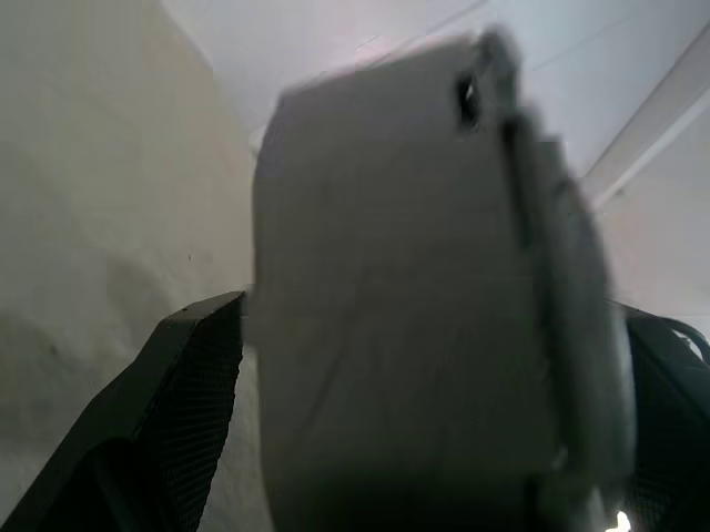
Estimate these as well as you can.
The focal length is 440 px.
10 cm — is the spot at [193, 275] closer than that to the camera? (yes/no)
No
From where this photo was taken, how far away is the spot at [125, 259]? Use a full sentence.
The spot at [125, 259] is at a depth of 20.8 cm.
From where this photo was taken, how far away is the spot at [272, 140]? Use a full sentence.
The z-distance from the camera to the spot at [272, 140] is 7.0 cm.
